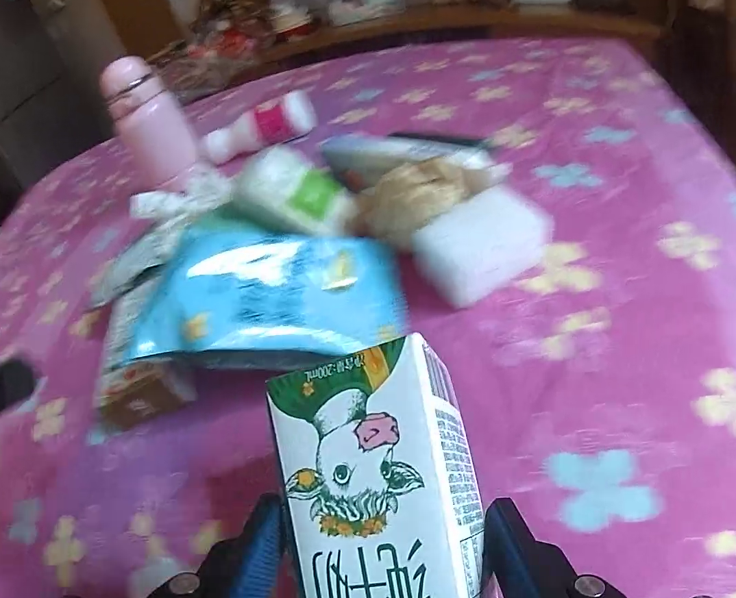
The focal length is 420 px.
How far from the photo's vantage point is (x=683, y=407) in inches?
5.32

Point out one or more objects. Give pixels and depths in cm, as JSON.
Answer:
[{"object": "small bottle", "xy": [266, 124], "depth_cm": 38.3}, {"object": "green-and-white pack", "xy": [300, 192], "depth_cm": 23.8}, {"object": "blue packet", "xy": [273, 299], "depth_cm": 17.8}, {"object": "pink flask", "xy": [149, 114], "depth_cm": 34.8}, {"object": "white sponge block", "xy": [478, 244], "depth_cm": 18.7}, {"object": "crumpled brown wad", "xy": [416, 196], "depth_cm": 20.5}]

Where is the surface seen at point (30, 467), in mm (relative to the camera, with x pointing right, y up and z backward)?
(-244, -102, -211)

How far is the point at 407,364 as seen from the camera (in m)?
0.100

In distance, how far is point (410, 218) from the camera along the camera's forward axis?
0.206 metres

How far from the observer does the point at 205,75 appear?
1303 millimetres

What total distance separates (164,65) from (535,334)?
1.719 m

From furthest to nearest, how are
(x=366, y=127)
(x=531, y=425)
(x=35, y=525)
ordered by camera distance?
(x=366, y=127), (x=35, y=525), (x=531, y=425)

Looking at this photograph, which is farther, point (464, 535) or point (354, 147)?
point (354, 147)

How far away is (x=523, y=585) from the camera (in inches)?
2.62

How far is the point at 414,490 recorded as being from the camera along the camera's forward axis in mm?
84

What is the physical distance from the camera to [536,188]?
25.5cm

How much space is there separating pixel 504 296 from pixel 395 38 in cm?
139.0

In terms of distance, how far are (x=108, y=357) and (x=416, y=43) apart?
4.662 ft

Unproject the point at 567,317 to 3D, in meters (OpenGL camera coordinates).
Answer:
(0.092, -0.005, -0.181)

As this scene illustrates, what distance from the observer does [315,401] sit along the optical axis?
103mm

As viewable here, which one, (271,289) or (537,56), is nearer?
(271,289)

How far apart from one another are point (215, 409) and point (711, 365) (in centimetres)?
24.1
